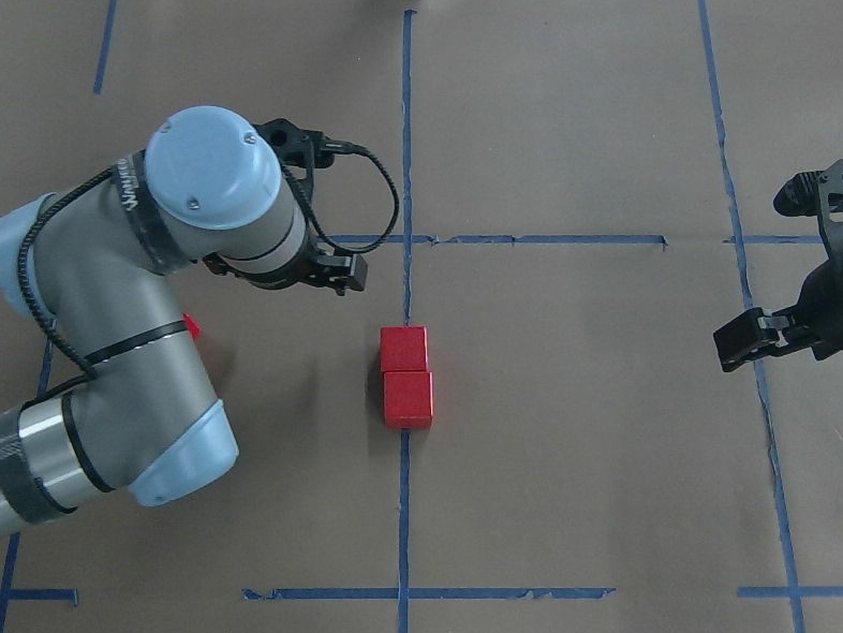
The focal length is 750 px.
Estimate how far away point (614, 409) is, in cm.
82.3
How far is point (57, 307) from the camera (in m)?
0.496
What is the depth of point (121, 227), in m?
0.482
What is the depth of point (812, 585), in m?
0.763
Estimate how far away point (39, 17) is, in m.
1.017
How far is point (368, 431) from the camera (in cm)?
81.8
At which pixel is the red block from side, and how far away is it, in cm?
(408, 395), 77.9 cm
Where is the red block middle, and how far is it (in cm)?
(402, 347), 79.5 cm
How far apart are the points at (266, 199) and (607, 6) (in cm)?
72.9
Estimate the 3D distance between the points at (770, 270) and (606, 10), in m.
0.423
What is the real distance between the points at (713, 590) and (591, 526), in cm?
13.5
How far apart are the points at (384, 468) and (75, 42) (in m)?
0.699
